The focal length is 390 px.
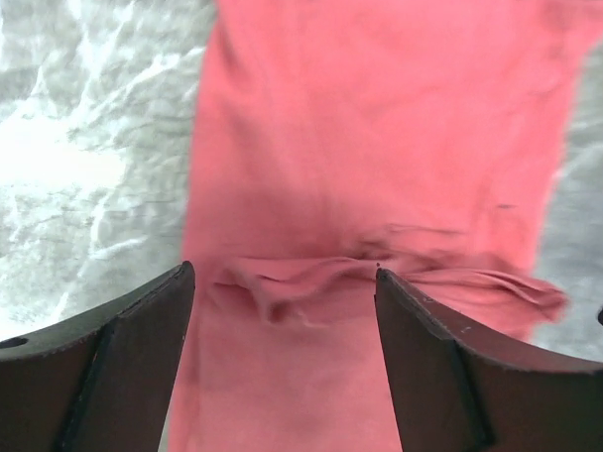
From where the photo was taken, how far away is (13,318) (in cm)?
18.7

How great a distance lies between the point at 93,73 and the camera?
0.633 feet

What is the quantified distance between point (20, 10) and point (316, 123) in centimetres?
15.8

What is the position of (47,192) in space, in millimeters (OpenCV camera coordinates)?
(-125, -16, 189)

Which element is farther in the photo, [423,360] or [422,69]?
[422,69]

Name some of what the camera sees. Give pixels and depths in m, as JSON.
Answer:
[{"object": "salmon shirt", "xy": [380, 138], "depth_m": 0.261}]

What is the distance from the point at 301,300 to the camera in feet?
0.743

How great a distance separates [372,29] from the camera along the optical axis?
0.829 ft

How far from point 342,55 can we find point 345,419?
240mm

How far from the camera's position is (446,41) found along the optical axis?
27.6 centimetres

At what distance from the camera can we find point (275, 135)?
9.14 inches

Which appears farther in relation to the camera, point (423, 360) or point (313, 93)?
point (313, 93)

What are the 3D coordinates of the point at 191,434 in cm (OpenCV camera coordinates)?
(-6.4, 12.2, 22.3)

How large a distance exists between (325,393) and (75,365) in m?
0.207

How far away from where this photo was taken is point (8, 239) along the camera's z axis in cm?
18.4

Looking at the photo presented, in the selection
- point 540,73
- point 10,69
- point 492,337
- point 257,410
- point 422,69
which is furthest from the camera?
point 540,73

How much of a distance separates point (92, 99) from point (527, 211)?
1.062 ft

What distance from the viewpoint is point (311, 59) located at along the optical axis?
23.8cm
